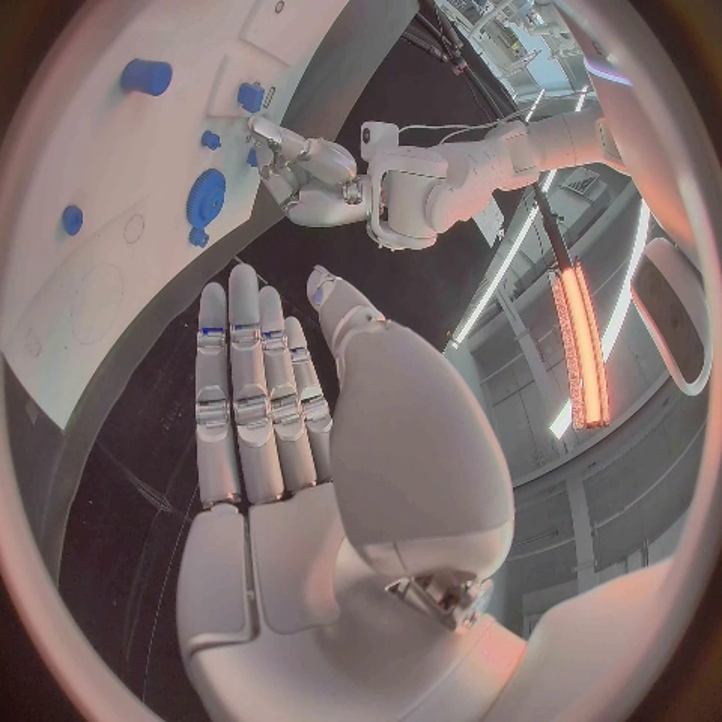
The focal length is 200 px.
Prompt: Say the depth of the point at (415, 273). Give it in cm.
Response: 103.9 centimeters

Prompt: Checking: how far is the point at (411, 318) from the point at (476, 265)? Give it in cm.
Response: 49.3 centimeters

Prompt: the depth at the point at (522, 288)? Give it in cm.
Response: 239.6 centimeters

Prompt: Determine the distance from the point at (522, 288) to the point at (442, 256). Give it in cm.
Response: 253.2 centimeters

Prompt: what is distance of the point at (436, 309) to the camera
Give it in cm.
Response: 112.8 centimeters

